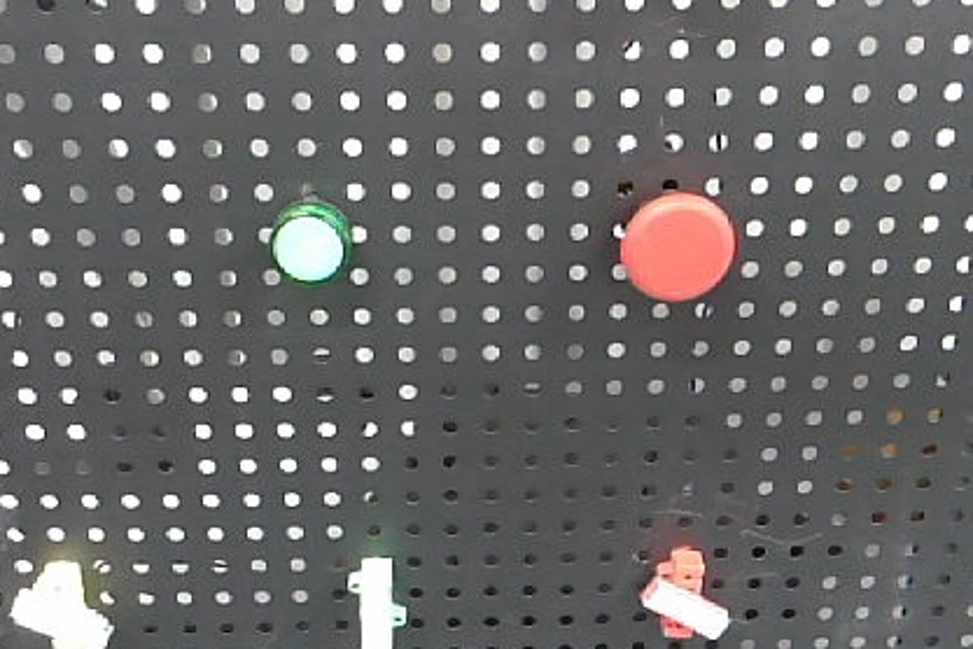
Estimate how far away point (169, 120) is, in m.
0.39
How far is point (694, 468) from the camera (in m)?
0.46
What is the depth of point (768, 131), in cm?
39.6
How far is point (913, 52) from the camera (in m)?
0.39
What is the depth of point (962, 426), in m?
0.46
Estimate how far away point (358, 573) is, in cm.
46.8
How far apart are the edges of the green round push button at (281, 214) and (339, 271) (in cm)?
2.8
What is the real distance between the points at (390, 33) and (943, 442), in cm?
26.7
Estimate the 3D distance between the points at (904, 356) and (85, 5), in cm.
31.8
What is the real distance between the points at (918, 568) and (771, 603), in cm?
6.3
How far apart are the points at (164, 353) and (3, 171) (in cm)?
8.3
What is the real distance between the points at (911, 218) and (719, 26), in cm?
10.1
